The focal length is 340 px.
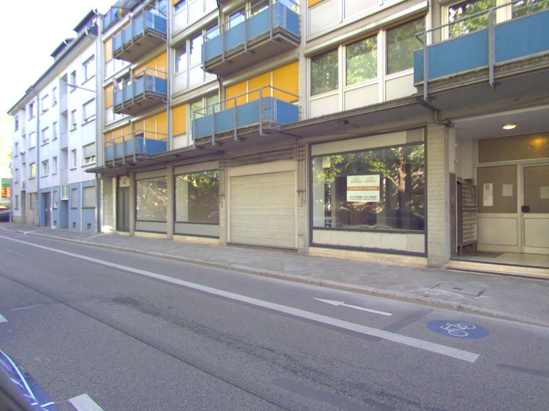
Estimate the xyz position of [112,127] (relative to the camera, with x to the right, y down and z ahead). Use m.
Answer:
(-9.55, -4.50, 20.88)

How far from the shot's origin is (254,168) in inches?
480

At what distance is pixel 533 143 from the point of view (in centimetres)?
845

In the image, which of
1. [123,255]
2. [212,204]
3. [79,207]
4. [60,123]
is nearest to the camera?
[123,255]

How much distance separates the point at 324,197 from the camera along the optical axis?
10.9m

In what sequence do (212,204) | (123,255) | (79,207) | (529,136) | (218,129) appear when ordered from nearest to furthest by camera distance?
(529,136) < (218,129) < (123,255) < (212,204) < (79,207)

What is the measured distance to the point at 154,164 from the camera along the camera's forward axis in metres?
16.9

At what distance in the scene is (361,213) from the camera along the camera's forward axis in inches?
793

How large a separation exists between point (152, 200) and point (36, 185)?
2073 cm

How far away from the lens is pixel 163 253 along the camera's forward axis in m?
12.2

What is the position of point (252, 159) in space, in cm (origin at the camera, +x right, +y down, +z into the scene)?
(-76, -160, 1220)

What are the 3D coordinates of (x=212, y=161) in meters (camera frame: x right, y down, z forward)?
(-2.46, -1.71, 13.86)

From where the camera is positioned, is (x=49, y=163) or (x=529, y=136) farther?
(x=49, y=163)

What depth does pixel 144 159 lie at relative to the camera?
15325 millimetres

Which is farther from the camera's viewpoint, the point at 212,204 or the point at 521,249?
the point at 212,204

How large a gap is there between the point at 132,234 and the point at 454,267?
1611 cm

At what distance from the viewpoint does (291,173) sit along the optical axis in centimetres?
1091

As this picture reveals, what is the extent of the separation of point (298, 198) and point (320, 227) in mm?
1145

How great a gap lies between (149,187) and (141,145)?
4612 millimetres

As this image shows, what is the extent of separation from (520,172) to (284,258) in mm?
6632

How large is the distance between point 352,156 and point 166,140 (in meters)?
9.82

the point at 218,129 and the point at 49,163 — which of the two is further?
the point at 49,163

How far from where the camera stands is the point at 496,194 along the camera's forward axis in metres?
8.95
